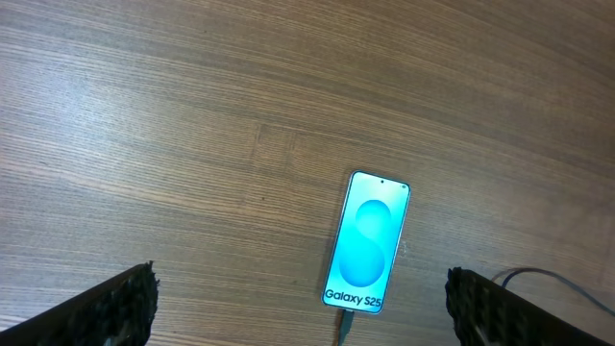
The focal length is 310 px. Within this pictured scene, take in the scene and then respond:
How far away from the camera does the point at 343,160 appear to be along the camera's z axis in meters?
0.337

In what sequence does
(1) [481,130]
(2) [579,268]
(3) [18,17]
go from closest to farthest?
1. (3) [18,17]
2. (1) [481,130]
3. (2) [579,268]

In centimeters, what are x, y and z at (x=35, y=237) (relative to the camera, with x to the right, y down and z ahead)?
(-24.7, 5.8, 27.8)

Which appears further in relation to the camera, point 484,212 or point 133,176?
point 484,212

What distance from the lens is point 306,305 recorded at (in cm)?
33.0

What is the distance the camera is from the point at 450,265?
1.195 feet

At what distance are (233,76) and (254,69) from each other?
22 mm

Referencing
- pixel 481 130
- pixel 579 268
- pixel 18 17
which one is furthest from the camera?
pixel 579 268

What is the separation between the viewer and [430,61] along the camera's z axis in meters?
0.358

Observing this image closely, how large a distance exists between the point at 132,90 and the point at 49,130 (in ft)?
0.261

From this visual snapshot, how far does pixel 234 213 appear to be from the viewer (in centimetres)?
31.4

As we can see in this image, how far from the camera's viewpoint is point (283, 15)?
0.323 meters

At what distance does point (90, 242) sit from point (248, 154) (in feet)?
0.550

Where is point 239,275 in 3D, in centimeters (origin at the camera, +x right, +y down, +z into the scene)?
(-6.9, 10.3, 31.5)

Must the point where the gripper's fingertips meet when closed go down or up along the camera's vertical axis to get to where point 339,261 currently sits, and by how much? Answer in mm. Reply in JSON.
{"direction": "down", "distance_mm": 59}

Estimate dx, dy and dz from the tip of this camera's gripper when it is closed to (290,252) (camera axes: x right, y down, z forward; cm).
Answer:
(-1.7, 4.8, 23.1)

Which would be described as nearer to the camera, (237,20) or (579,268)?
(237,20)

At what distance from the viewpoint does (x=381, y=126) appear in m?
0.346

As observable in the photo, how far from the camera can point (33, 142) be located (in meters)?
0.278

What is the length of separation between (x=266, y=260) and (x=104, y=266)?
0.152 metres

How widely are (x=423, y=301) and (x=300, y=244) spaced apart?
16.2 cm

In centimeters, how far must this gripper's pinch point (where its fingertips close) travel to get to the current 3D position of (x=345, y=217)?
23.9

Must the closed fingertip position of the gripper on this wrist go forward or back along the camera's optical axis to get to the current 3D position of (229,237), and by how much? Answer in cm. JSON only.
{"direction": "forward", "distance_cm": 21.8}

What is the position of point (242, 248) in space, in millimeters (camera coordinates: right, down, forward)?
(-66, 76, 316)

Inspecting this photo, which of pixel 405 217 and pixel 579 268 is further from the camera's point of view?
pixel 579 268

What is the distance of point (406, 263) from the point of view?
13.90 inches

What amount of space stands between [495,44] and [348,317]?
365 millimetres
